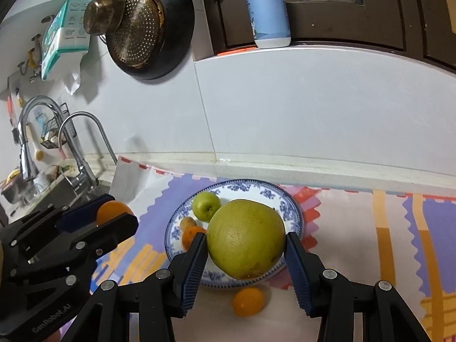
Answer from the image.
- Regarding the picture, is the big yellow-green fruit seen at <245, 231> down or up from the small orange seen at <249, 301>?
= up
- is the big yellow-green fruit seen at <245, 231> more than 100 millimetres across
= Nope
- If the blue-and-white patterned plate seen at <267, 193> is your reference, is the small orange seen at <249, 301> up or down in this image?
= down
- Is the big yellow-green fruit seen at <245, 231> supposed to come closer to the camera or go farther from the camera to get to the small orange seen at <249, 301>?
= farther
- In terms of distance from the camera, is the small orange seen at <249, 301> closer or farther than the blue-and-white patterned plate seen at <267, 193>?
= closer
